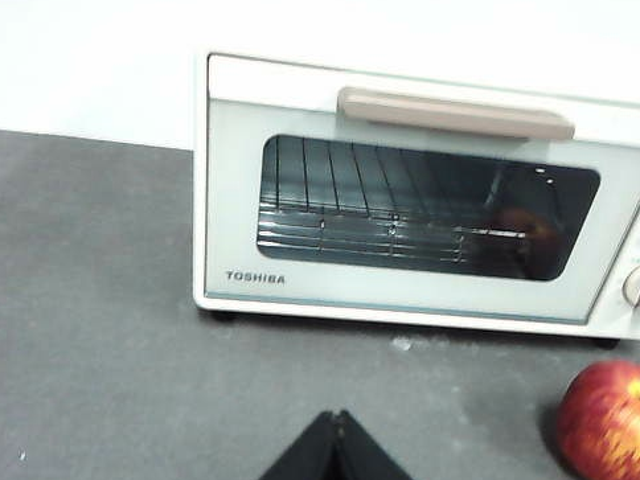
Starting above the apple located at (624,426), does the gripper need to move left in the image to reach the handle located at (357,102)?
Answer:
yes
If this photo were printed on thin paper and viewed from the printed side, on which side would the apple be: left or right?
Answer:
right
